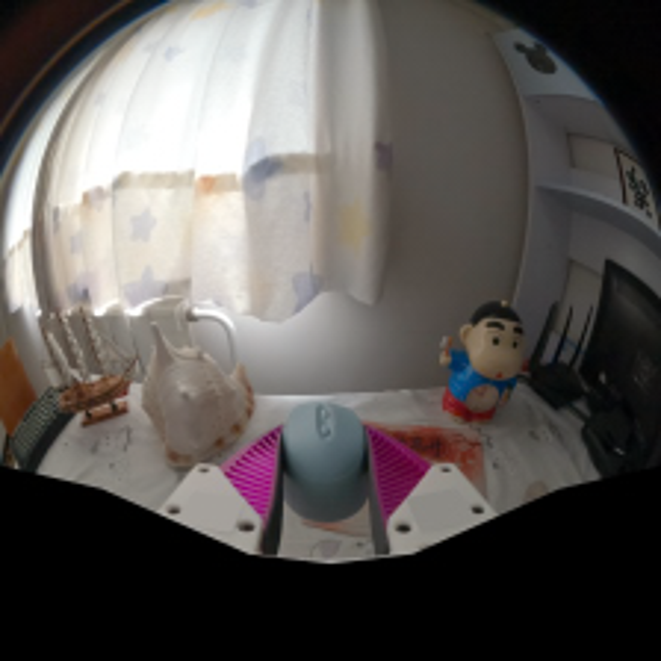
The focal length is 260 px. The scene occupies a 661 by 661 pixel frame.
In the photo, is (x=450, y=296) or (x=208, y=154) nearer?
(x=208, y=154)

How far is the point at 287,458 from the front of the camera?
117 mm

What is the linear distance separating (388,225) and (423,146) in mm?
249

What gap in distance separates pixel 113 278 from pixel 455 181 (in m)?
0.876

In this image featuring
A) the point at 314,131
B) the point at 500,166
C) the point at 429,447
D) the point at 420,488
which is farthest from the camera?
the point at 500,166

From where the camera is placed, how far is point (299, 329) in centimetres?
65.6

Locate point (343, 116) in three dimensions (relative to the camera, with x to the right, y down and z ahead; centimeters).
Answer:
(2.8, -46.2, 41.4)

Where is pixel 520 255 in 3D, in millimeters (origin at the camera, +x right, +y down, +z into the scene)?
(565, -221, 587)

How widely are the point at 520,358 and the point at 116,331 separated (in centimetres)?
86.9

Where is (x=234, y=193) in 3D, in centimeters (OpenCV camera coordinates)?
(-18.8, -26.7, 43.0)

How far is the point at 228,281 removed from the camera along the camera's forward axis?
1.667 ft

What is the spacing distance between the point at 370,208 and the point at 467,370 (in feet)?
1.147

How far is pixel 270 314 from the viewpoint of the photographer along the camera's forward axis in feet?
1.618

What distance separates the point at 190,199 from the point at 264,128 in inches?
10.36

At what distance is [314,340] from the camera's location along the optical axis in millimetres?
674

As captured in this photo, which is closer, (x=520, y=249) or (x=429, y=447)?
(x=429, y=447)

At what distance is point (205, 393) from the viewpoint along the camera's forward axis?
1.003 feet

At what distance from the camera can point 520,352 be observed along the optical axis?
0.323 m

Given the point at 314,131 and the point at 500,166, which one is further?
the point at 500,166

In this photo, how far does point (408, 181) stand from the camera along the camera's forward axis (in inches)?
20.00

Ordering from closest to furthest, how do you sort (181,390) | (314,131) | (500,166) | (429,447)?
(181,390) → (429,447) → (314,131) → (500,166)

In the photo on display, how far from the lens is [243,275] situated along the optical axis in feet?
1.661

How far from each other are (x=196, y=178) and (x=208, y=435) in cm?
46.4
